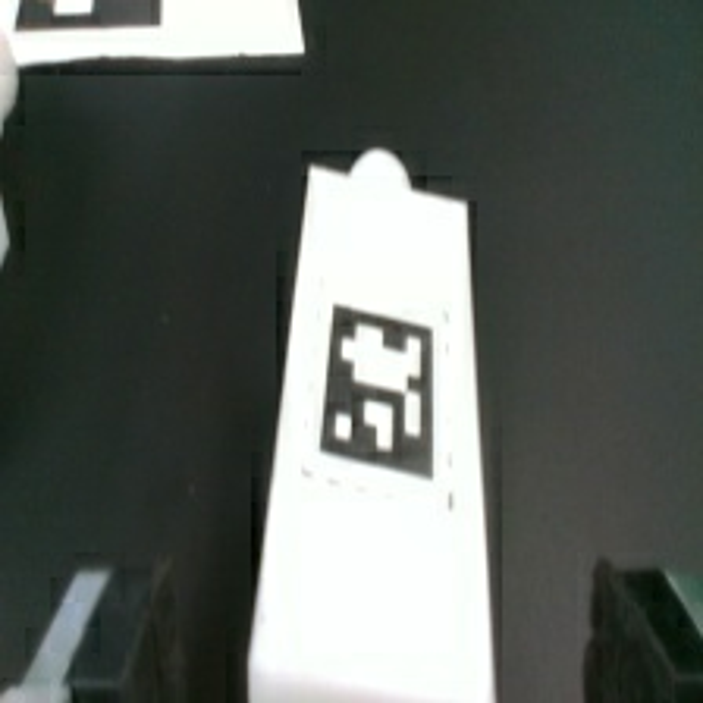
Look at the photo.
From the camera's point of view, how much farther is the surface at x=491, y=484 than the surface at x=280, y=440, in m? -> Depth difference is 0.041 m.
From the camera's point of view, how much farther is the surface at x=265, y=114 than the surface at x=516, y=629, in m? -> Depth difference is 0.058 m.
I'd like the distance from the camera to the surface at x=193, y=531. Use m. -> Its depth is about 0.114 m.
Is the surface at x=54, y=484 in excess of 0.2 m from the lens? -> Nope
